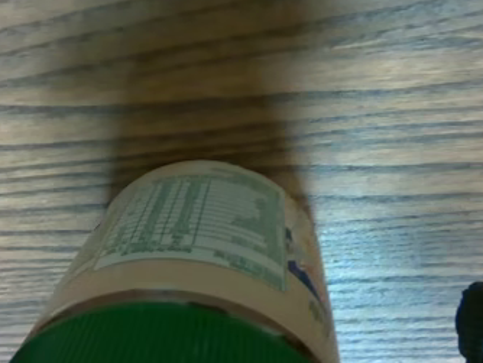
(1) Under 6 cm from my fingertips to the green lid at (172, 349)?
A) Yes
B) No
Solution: A
